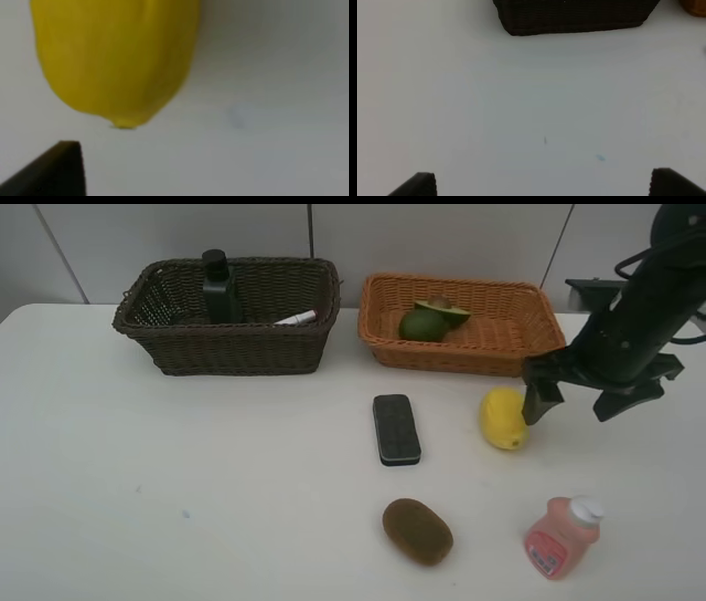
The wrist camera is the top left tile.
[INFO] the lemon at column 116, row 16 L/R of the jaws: left
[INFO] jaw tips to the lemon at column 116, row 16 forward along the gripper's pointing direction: 27mm
